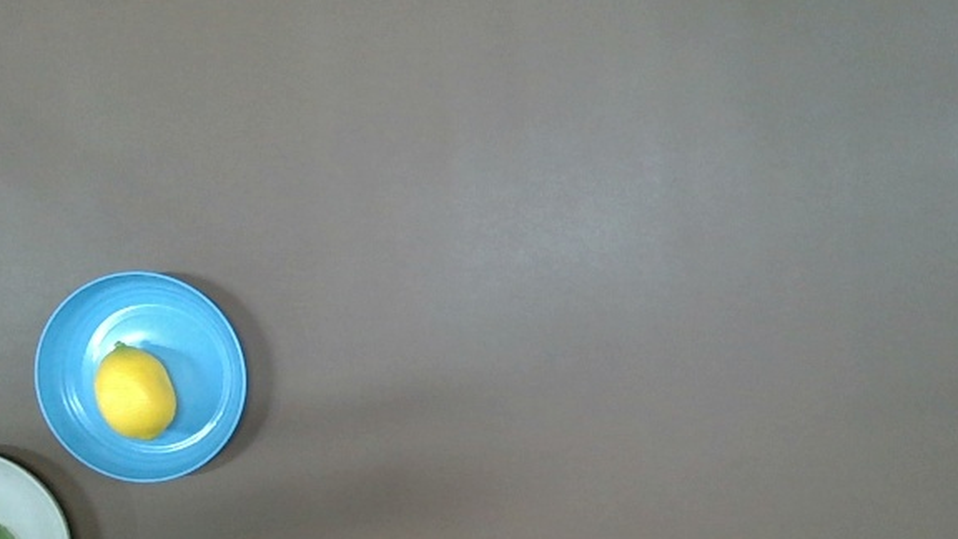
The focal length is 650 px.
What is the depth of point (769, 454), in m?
0.627
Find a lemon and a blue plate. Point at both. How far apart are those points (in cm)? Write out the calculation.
Lemon: pixel (132, 385), depth ≈ 56.1 cm
Blue plate: pixel (153, 313), depth ≈ 60.7 cm
Difference in the image plane ≈ 6.6 cm
Depth difference = 60.7 - 56.1 = 4.6 cm
Straight-line distance = √(difference in the image plane² + depth difference²) = √(6.6² + 4.6²) = 8.0 cm
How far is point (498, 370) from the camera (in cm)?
62.0
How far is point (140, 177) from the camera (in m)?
0.606
